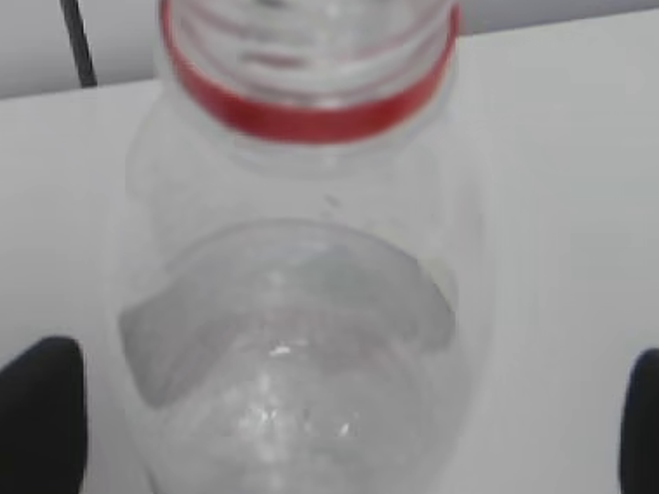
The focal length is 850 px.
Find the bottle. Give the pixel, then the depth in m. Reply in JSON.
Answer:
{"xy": [305, 289], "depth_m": 0.321}

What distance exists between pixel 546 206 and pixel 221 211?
0.132m

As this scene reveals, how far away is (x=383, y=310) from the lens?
318 millimetres

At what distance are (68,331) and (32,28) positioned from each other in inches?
5.78

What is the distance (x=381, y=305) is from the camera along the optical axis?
318mm

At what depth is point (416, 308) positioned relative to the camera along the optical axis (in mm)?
318

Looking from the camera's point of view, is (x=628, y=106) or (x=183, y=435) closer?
(x=183, y=435)

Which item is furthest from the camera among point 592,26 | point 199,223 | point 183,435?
point 592,26

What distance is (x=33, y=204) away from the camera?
1.114 ft

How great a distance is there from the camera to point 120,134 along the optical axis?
36.2 centimetres

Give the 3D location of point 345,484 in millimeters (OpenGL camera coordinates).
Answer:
(5, -74, -279)

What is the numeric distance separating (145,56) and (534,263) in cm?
20.4

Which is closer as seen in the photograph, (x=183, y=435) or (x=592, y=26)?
(x=183, y=435)

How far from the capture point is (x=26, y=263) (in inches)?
12.71

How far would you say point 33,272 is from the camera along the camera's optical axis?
1.050ft

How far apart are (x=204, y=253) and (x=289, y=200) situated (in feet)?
0.135

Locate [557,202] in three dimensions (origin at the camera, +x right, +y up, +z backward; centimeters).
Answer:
(9.4, 1.8, -35.1)

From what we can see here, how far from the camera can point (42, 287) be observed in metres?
0.317
